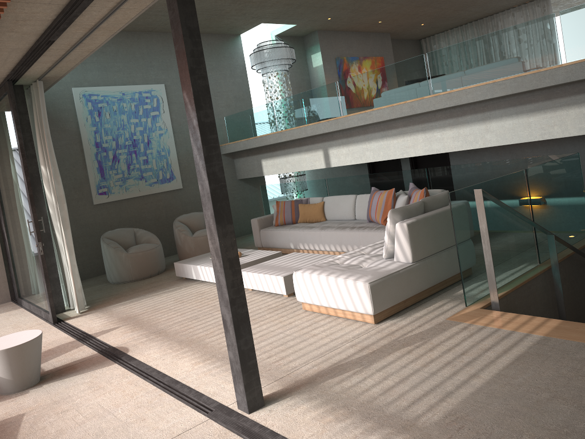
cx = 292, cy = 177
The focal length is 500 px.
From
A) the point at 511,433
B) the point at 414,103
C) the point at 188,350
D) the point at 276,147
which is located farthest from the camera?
the point at 276,147

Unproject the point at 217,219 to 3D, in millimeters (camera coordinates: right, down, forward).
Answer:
(-445, 251, 3014)

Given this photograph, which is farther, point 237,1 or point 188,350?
point 237,1

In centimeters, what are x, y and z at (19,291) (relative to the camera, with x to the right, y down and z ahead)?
(-399, 168, 739)

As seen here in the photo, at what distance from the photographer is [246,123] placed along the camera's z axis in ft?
32.8

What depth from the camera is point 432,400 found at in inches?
113

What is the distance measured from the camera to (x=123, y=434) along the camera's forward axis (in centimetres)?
311

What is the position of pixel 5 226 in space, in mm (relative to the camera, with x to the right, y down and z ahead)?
(-4203, 726, 7407)

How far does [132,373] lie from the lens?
407cm

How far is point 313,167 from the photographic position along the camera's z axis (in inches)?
347

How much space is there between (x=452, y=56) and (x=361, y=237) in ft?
8.42

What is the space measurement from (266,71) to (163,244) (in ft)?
13.9

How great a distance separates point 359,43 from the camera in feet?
41.7

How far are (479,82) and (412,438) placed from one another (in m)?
4.69

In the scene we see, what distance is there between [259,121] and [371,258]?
5.36m

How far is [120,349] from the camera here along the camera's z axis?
466 cm

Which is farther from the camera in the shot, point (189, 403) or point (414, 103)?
point (414, 103)

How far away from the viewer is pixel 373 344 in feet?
12.4

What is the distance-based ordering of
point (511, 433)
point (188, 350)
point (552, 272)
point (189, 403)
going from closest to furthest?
point (511, 433), point (189, 403), point (188, 350), point (552, 272)

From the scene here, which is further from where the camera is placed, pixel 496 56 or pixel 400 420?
pixel 496 56

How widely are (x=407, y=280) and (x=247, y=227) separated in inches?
263

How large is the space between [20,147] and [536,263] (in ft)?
19.1

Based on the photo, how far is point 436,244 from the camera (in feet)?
15.5
